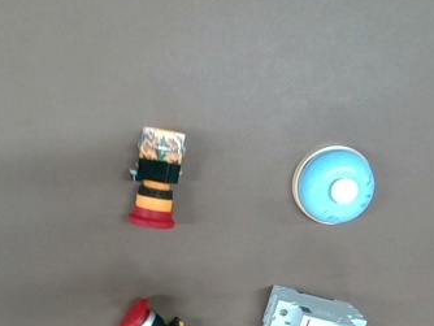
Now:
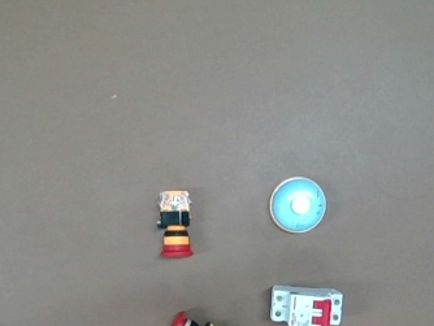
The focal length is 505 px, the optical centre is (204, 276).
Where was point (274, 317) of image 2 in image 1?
out of view
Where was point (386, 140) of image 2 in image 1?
out of view
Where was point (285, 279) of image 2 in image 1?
[290, 280]
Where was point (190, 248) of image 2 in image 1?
[171, 217]
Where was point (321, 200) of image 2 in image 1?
[370, 188]
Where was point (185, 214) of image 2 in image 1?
[174, 169]
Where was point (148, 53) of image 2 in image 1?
out of view
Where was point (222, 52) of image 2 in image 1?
out of view
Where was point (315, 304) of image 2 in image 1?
out of view
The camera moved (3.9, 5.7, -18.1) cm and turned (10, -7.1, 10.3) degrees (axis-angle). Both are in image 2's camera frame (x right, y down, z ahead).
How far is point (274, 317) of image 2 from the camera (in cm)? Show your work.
In image 1: out of view, so can't triangulate
Depth ≈ 57.5 cm
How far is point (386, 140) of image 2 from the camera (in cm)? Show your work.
In image 1: out of view, so can't triangulate
Depth ≈ 57.7 cm
